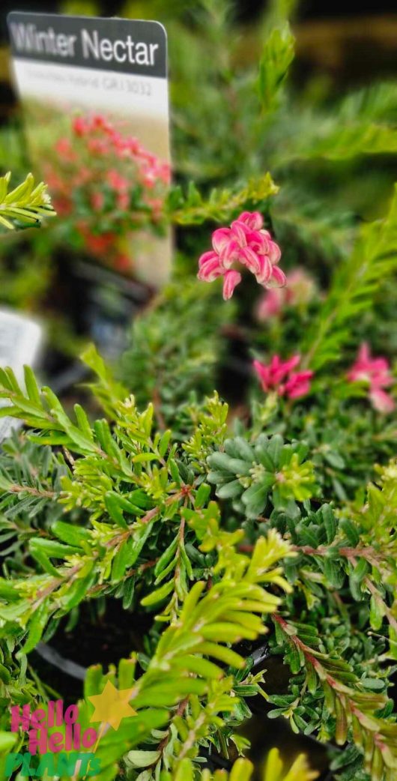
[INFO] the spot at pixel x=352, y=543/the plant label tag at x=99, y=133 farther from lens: the plant label tag at x=99, y=133
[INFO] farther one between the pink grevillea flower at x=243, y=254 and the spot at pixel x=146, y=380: the spot at pixel x=146, y=380
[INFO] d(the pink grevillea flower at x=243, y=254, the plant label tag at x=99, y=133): 14.1 centimeters
